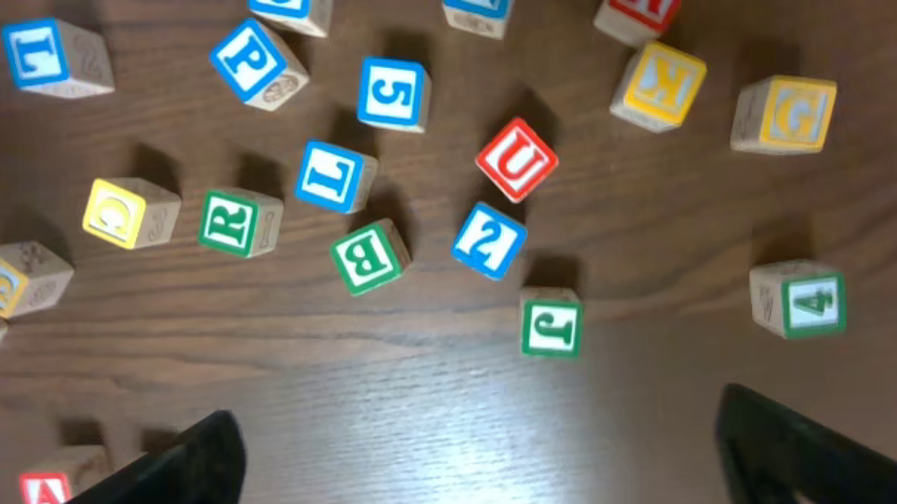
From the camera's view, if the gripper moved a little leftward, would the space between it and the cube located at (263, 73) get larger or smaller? smaller
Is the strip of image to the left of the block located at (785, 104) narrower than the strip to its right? no
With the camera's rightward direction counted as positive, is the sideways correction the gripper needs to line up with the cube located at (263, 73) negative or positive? negative
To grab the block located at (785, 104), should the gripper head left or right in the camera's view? right
